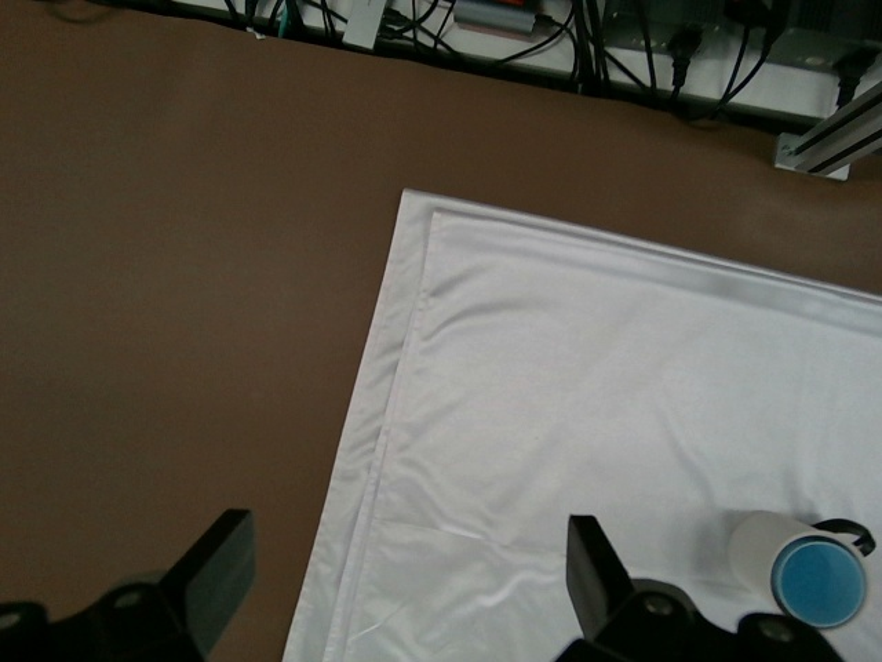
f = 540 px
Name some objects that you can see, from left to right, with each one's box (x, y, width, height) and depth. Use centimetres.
white cloth: [285, 192, 597, 470]; 59.6 cm
black power plug: [667, 26, 36, 76]; 58.5 cm
white mug: [728, 512, 147, 116]; 47.7 cm
black power plug: [834, 47, 47, 61]; 58.2 cm

